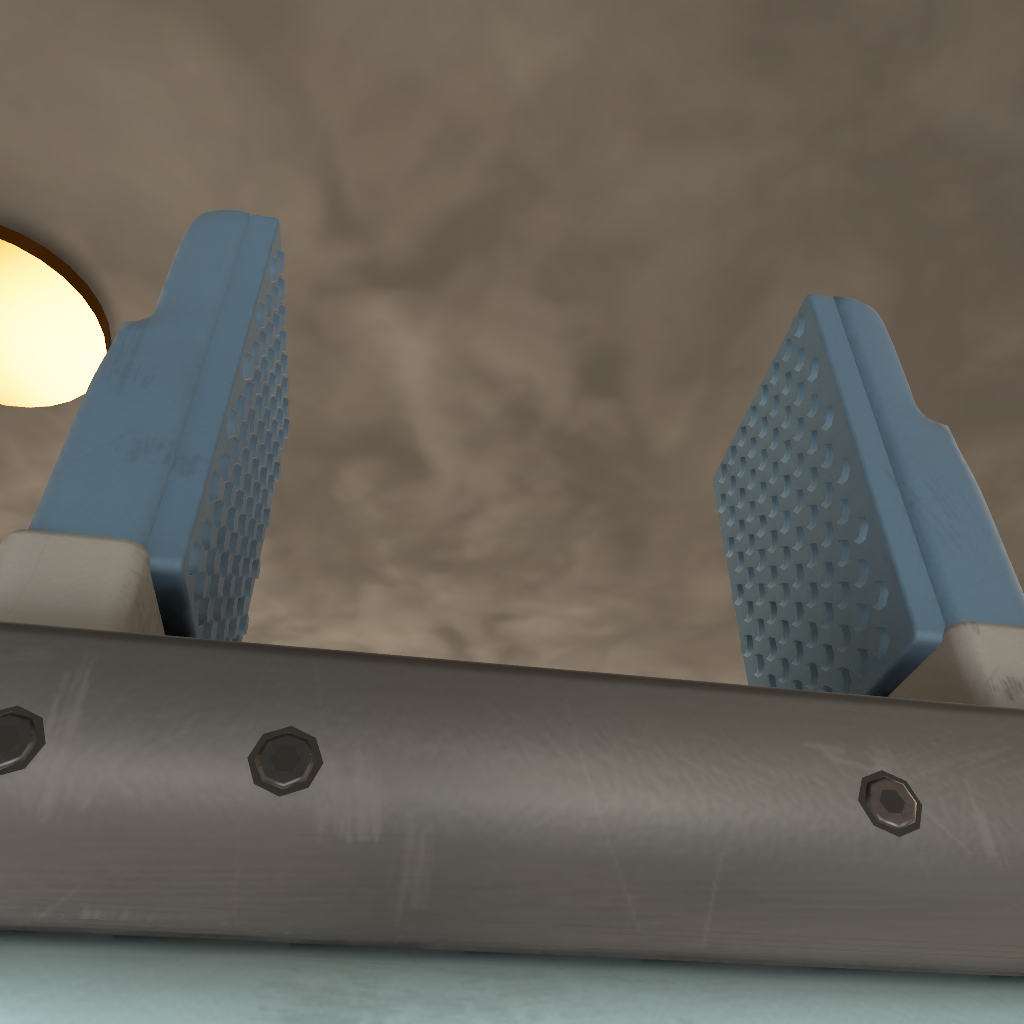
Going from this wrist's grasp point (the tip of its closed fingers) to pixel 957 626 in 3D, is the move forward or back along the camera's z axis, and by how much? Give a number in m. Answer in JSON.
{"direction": "back", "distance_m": 0.043}

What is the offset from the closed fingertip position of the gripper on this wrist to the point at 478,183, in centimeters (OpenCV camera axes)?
(-0.9, -4.5, 5.5)

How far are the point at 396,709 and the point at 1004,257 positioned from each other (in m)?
0.187

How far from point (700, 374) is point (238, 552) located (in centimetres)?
14.8

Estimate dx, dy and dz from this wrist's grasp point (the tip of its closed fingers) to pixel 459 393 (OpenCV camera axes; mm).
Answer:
(-15, -9, 99)

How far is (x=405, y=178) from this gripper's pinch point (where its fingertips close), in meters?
0.074

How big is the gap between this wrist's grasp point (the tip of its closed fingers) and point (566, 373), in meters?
0.096

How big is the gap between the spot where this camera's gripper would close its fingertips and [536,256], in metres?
0.076

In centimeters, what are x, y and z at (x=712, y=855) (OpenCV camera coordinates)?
(1.4, 2.3, 6.3)

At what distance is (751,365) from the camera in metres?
0.222

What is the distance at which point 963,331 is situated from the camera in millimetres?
213

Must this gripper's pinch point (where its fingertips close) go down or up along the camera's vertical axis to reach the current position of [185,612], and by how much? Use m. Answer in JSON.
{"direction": "down", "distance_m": 0.029}

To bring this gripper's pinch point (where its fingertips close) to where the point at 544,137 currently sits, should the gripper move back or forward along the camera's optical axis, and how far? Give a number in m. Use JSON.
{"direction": "forward", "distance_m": 0.047}

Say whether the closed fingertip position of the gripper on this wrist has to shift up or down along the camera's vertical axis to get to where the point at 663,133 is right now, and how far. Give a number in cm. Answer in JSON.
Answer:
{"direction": "up", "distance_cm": 5.2}

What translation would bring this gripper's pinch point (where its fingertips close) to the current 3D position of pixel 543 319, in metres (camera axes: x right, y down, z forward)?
(0.005, -0.023, 0.081)

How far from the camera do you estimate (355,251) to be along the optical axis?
0.197m

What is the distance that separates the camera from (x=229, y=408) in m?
0.092

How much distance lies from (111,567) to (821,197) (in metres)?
0.161

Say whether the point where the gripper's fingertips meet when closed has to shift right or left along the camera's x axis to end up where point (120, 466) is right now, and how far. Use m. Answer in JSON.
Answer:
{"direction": "left", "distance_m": 0.037}

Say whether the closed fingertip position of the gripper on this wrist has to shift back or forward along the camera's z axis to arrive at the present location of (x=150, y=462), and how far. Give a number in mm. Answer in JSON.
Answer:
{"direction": "back", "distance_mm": 46}
